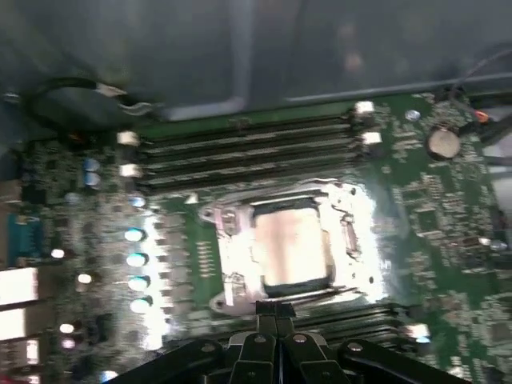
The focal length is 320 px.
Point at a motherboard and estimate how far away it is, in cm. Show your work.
Pixel: (353, 212)
Edge pixels: (7, 238), (502, 238)
Size in the image = 502 − 7 = 495 px
Physical size ≈ 31.0 cm
Depth = focal length × physical size ÷ size in the image = 320 × 31.0 ÷ 495 = 20.0 cm
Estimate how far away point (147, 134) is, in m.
0.209
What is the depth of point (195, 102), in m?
0.200
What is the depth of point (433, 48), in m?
0.173
